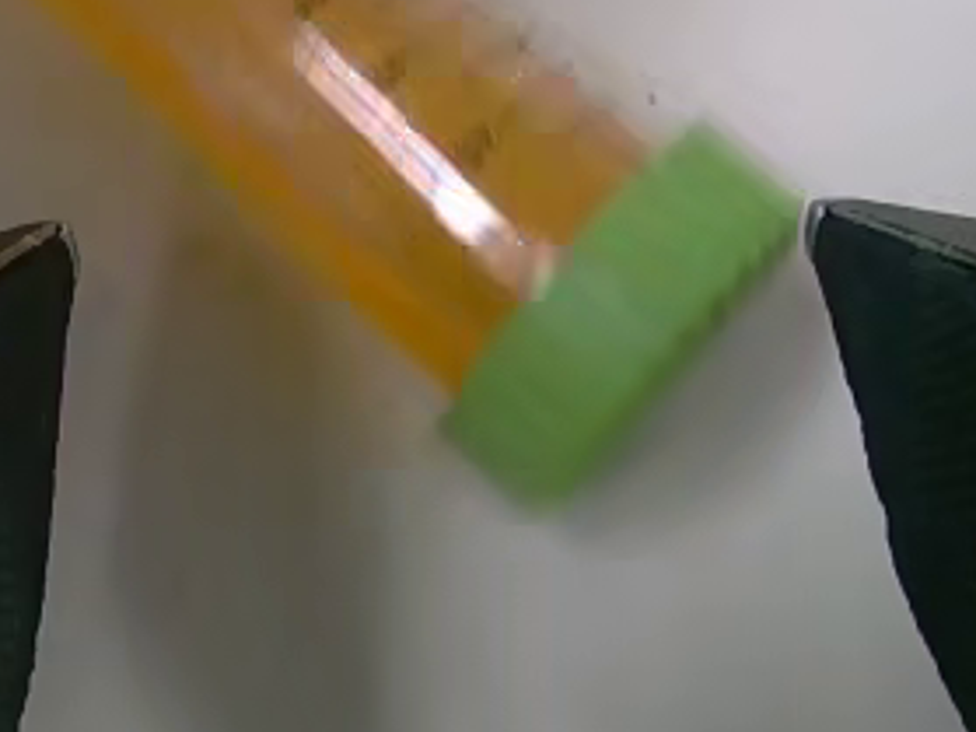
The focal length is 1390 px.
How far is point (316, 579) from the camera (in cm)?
11.4
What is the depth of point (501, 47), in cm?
11.1
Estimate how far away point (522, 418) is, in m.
0.104
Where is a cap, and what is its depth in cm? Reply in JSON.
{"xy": [617, 316], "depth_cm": 10.3}
